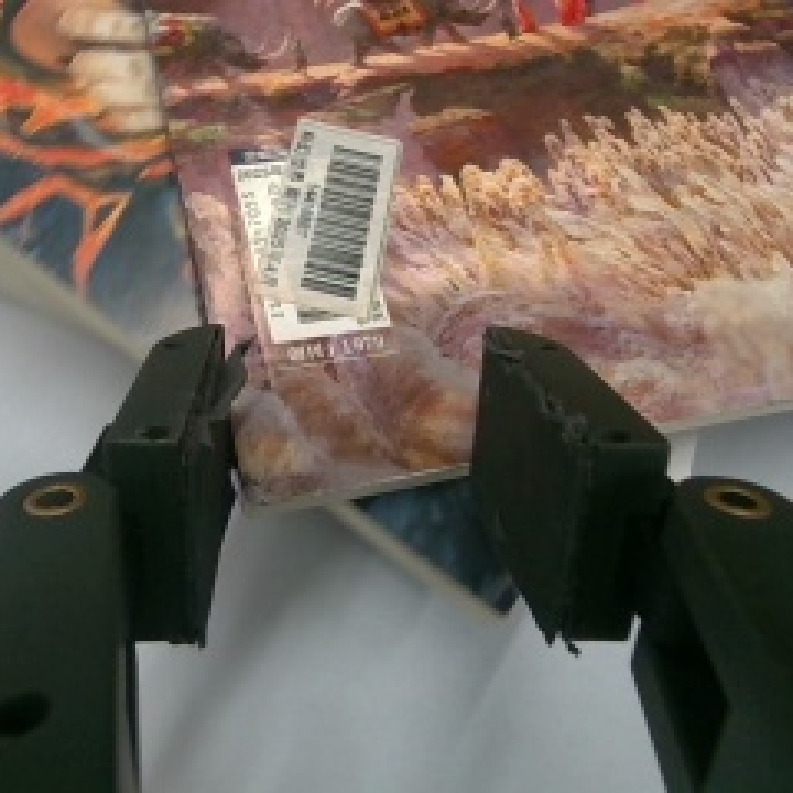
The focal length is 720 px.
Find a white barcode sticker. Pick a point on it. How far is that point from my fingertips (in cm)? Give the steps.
Where the fingertips would meet: at (374, 409), depth ≈ 11.2 cm
White barcode sticker: at (328, 239), depth ≈ 11.8 cm
Forward = object depth - fingertip depth = 11.8 - 11.2 = 0.6 cm
Right of the fingertips ≈ -0.7 cm
Down from the fingertips ≈ -2.8 cm
Total distance = sqrt(forward^2 + right^2 + down^2) = sqrt(0.6^2 + (-0.7)^2 + (-2.8)^2) = 2.9 cm
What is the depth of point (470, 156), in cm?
13.2
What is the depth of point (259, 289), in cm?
11.2
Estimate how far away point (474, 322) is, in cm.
11.4
